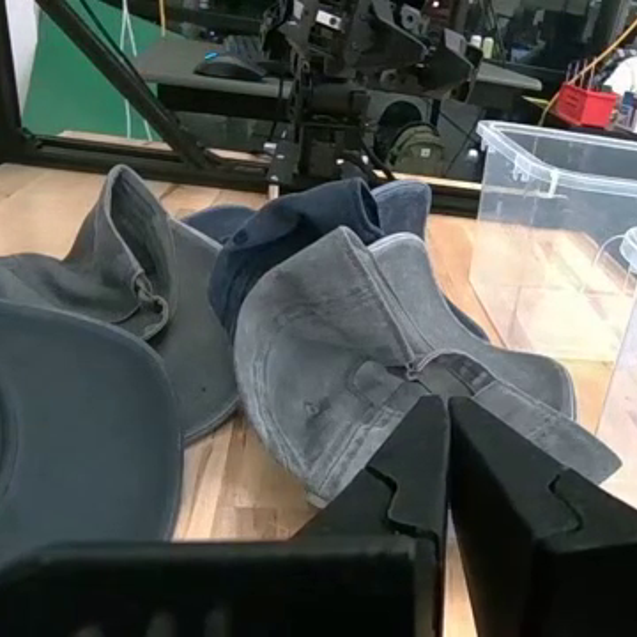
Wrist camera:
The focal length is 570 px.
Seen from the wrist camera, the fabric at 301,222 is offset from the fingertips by 7 cm left.
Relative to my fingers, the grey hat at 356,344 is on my left.
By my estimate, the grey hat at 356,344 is 32 cm from the camera.
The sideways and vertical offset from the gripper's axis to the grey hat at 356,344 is 4 cm left and 7 cm down.
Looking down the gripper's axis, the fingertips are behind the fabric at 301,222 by 23 cm.
